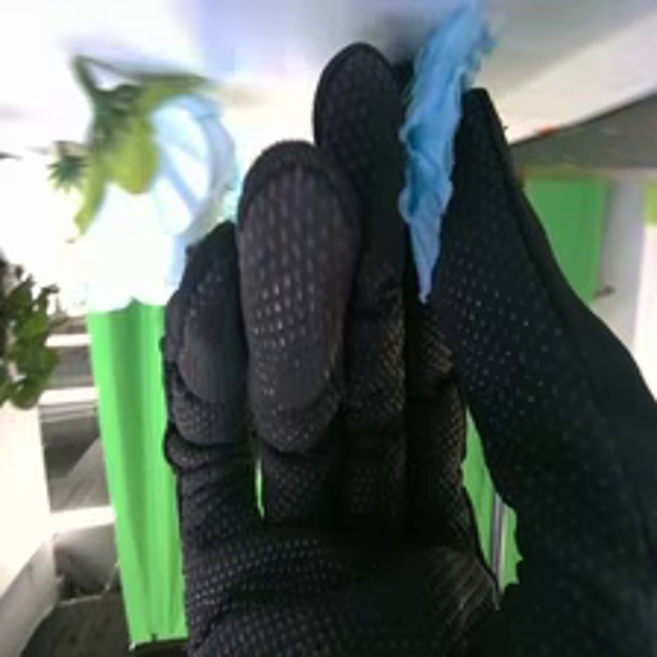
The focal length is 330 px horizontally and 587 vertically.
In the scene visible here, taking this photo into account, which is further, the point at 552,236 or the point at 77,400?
the point at 77,400

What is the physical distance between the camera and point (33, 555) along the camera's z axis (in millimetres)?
2681

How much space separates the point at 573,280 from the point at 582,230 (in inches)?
4.34

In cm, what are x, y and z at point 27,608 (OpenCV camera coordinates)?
(-238.8, 124.8, 259.1)

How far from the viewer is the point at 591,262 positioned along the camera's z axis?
1277 millimetres

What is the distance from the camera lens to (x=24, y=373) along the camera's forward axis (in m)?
2.338

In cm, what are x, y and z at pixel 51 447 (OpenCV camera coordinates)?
(-289.0, 70.1, 338.1)

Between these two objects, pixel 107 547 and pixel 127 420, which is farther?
pixel 107 547

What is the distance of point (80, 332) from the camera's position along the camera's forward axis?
3.310 meters

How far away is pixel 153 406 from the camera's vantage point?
123.3 centimetres

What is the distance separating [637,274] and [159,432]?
9.396 ft

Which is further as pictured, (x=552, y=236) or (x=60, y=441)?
(x=60, y=441)

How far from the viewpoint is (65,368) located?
10.869ft

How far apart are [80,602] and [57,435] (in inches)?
45.14

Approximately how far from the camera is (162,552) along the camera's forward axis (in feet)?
4.311

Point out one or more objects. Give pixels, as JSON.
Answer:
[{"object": "whitish flower", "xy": [192, 165]}, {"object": "ruffled blue bloom", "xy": [429, 148]}]

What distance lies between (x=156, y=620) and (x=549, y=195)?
1821 millimetres

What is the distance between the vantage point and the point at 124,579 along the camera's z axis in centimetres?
129.4
